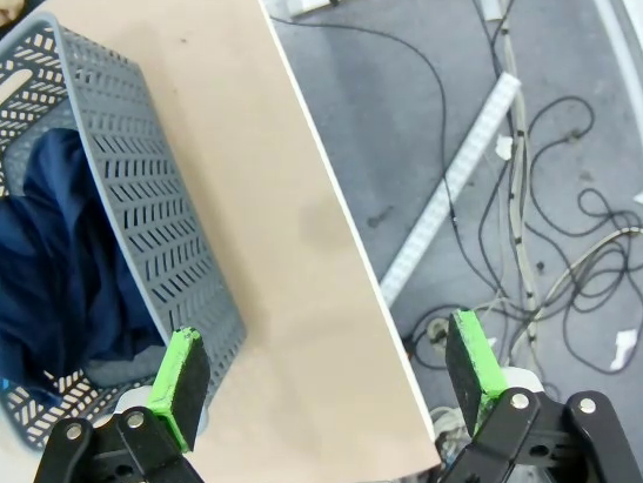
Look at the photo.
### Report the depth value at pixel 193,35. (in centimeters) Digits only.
32

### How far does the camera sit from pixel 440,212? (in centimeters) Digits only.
121

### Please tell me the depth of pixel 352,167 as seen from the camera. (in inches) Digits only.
48

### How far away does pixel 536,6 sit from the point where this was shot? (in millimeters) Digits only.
1052

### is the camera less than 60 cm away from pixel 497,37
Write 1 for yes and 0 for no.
0

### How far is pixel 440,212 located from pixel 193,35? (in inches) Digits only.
39

